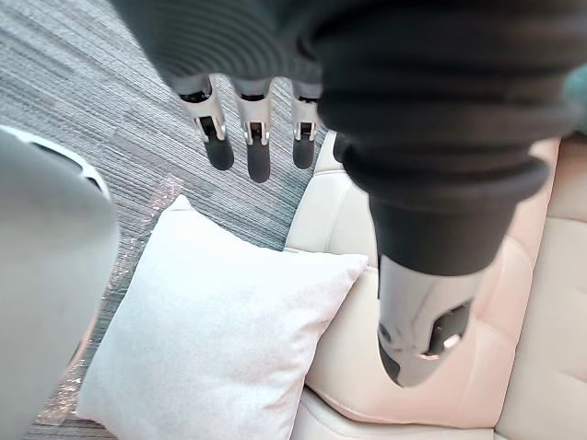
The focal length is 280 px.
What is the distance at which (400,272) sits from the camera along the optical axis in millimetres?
70

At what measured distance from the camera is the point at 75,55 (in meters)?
0.504

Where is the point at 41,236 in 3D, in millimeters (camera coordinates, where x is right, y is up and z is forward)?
(-121, -8, 137)

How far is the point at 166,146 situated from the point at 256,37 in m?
0.585

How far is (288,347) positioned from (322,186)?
36.1 cm

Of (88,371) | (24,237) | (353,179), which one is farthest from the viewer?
(88,371)

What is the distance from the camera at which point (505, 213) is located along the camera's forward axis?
59mm

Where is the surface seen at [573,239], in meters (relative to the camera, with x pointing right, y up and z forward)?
(0.752, -0.053, 0.725)

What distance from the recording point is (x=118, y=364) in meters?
0.427

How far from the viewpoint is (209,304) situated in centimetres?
39.9

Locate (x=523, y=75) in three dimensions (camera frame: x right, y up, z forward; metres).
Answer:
(0.038, 0.024, 0.045)

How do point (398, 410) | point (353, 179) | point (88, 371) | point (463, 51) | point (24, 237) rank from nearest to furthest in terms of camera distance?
point (463, 51) < point (353, 179) < point (24, 237) < point (398, 410) < point (88, 371)

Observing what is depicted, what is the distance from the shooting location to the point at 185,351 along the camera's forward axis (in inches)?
15.12

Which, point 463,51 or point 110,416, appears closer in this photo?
point 463,51

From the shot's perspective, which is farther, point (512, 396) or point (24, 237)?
point (512, 396)

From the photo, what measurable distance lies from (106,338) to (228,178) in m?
0.385

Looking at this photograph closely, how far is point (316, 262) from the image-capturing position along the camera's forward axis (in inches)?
15.92

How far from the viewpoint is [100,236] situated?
6.48 inches

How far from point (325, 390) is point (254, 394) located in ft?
0.360

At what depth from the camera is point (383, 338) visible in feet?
0.301

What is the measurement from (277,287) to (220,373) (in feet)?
0.428

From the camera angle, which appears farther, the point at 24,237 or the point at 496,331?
the point at 496,331

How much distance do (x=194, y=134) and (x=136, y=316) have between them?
37.6 centimetres
